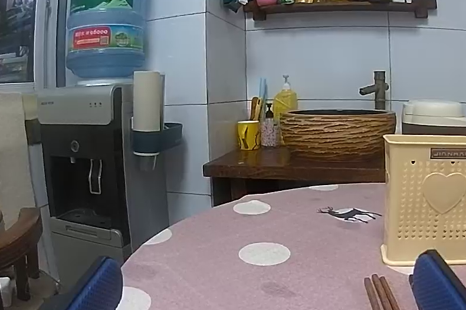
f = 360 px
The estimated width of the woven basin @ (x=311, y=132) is 5 inches.
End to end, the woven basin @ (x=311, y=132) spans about 13 inches.
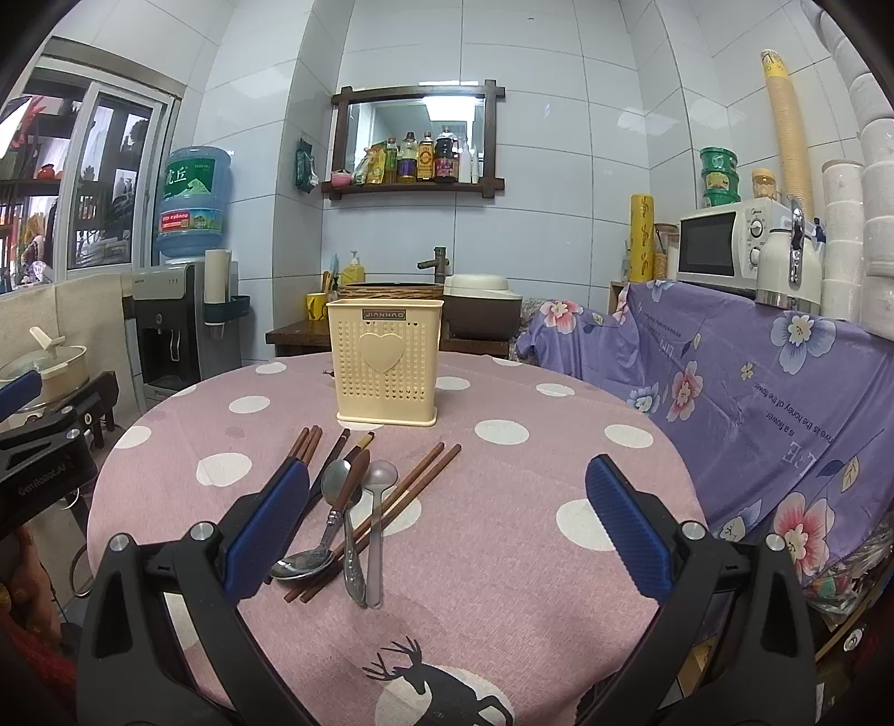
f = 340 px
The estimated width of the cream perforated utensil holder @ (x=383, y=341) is 5 inches.
